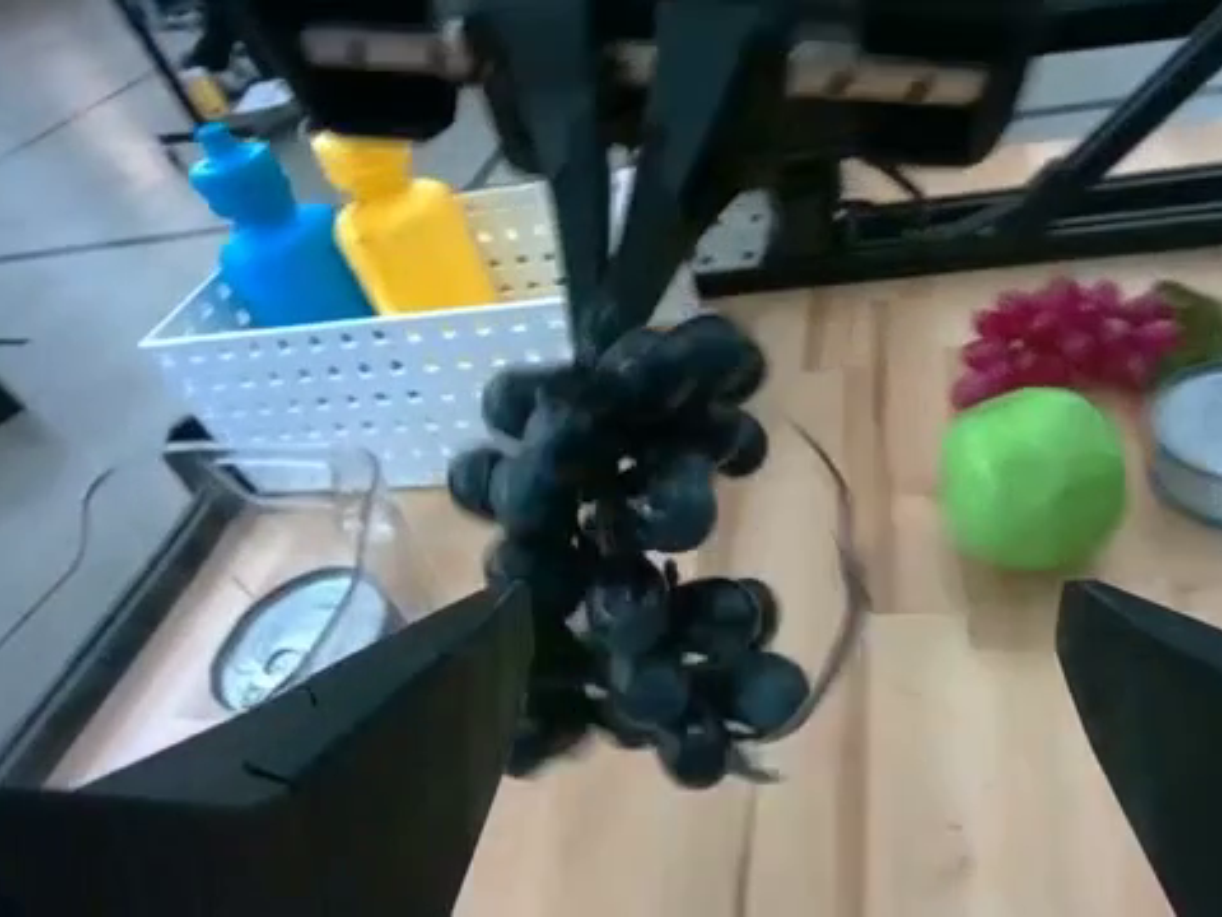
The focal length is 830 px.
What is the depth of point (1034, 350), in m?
0.438
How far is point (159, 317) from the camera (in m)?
2.963
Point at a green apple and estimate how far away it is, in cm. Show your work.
Location: (1032, 475)
Edge pixels: (940, 478), (1126, 478)
Span in pixels = 1126 - 940 = 186 px
Real span ~ 7.5 cm
Distance from the camera = focal length * real span / span in pixels = 830 * 7.5 / 186 = 33.5 cm
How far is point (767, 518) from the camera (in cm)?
43.7
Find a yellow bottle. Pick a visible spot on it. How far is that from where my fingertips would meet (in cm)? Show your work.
Where the fingertips would meet: pixel (802, 610), depth ~ 11.0 cm
Yellow bottle: pixel (403, 233), depth ~ 46.9 cm
Ahead = object depth - fingertip depth = 46.9 - 11.0 = 35.9 cm
Right of the fingertips ~ -19.4 cm
Down from the fingertips ~ -15.2 cm
Total distance = sqrt(ahead**2 + right**2 + down**2) = sqrt(35.9**2 + (-19.4)**2 + (-15.2)**2) = 43.5 cm
